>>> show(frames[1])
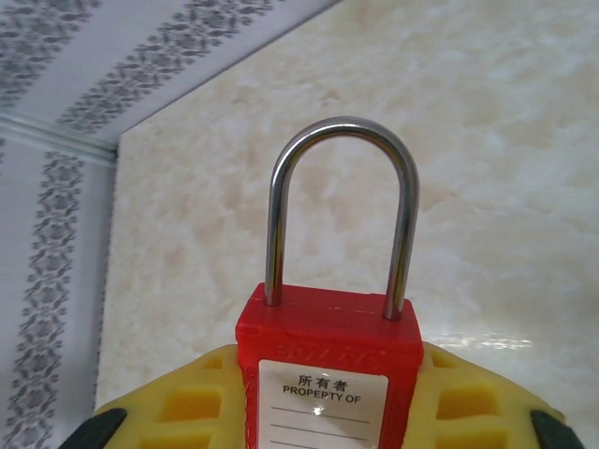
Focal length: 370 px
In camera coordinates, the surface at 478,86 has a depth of 12 in.
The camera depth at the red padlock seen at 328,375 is 3 in.
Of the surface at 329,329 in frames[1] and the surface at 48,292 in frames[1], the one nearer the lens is the surface at 329,329 in frames[1].
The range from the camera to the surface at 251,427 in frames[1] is 3 in.
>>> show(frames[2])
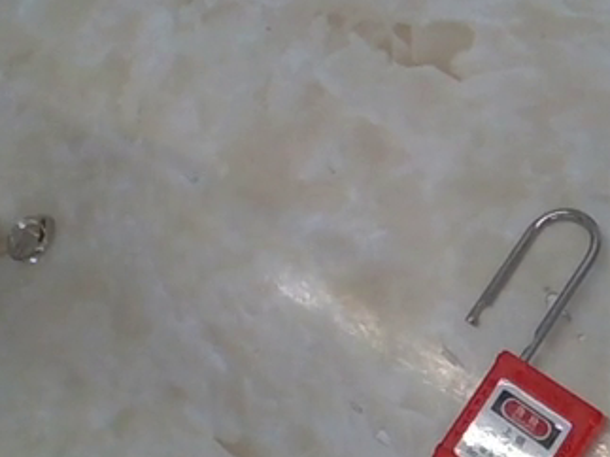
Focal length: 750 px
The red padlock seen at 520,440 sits 9 in from the camera.
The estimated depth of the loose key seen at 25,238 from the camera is 15 in.
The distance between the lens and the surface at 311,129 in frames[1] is 3 in.
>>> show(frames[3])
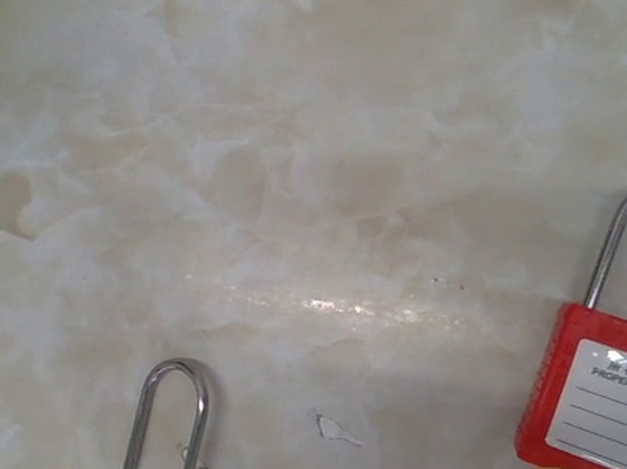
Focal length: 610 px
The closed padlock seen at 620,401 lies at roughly 6 in from the camera.
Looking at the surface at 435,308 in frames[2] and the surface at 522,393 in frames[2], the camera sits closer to the surface at 522,393 in frames[2].
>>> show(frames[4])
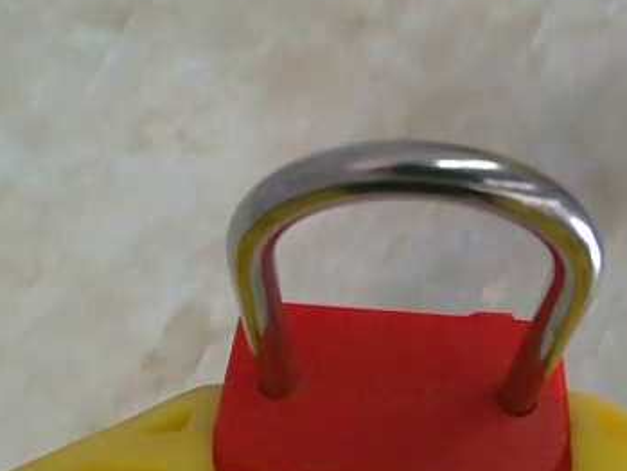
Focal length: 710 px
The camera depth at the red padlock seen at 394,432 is 3 in.
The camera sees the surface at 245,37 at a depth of 16 in.
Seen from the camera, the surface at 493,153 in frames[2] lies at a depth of 12 in.
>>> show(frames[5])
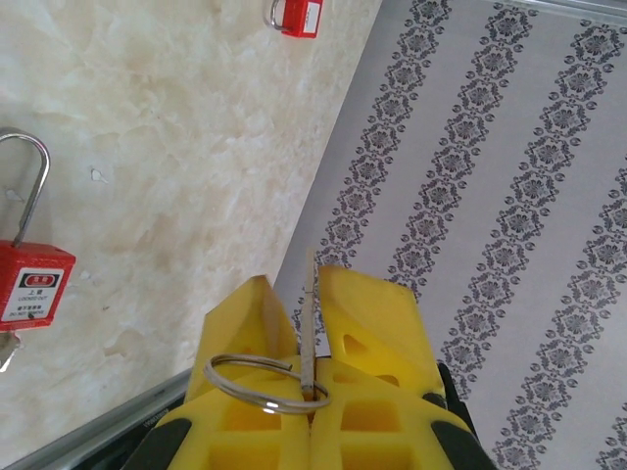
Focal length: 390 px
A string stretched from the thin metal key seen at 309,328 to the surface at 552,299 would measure 26 in.
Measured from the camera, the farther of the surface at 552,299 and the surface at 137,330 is the surface at 552,299.
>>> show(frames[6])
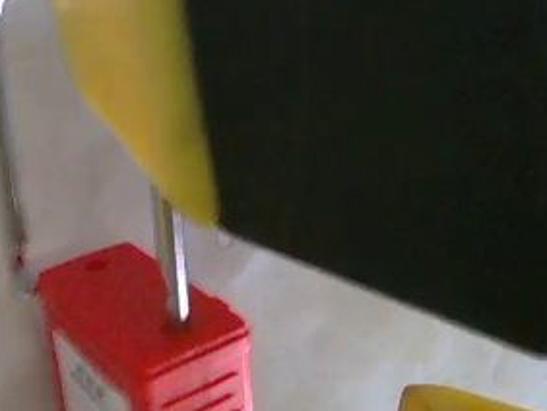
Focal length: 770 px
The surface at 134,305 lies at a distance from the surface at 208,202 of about 2 in.
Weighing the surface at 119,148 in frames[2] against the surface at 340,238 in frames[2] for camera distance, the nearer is the surface at 340,238 in frames[2].
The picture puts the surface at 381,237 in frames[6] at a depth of 3 in.
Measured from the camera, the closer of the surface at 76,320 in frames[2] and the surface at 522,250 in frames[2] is the surface at 522,250 in frames[2].
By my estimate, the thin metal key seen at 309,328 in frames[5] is 4 in from the camera.
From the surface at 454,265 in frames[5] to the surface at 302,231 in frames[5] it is 11 in.
